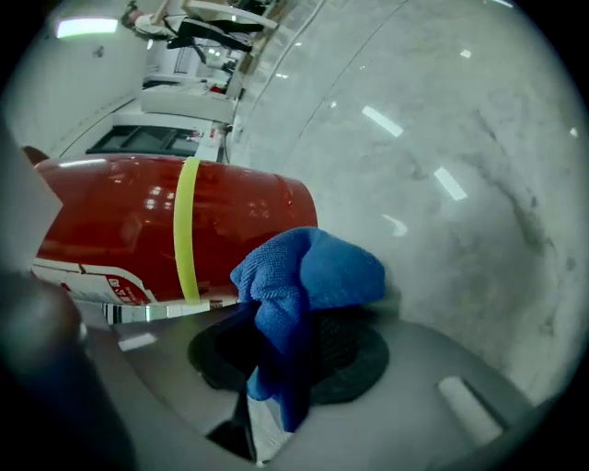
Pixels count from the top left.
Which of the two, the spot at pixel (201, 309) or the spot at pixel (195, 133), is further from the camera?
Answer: The spot at pixel (195, 133).
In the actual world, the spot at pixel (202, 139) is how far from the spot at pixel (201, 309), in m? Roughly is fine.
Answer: 2.0 m.
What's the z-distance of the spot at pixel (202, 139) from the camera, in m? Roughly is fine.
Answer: 1.5 m.
